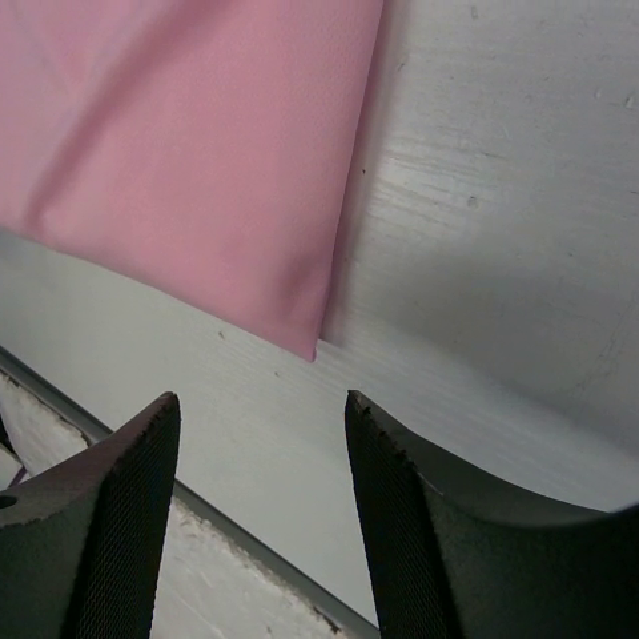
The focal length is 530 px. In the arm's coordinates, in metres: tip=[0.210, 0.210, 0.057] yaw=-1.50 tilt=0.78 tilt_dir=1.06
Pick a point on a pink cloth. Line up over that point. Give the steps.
Pink cloth: at (165, 140)
Where the gripper would land: (355, 329)
Offset right in the image: about -0.073 m
Offset up in the image: about 0.058 m
Image right, in the arm's axes = (cos(yaw), sin(yaw)) = (cos(-1.50), sin(-1.50)) = (0.071, -0.997)
Image up, in the arm's axes = (-sin(yaw), cos(yaw)) = (0.997, 0.071)
Move = offset right * image right + offset up * image up = -0.073 * (0.071, -0.997) + 0.058 * (0.997, 0.071) = (0.053, 0.077) m
Target = tip + move = (0.210, 0.210) + (0.053, 0.077) = (0.263, 0.287) m
Distance to move = sqrt(0.053^2 + 0.077^2) = 0.093 m
Lined up to begin with (within 0.02 m)? 0.093 >= 0.02, so no
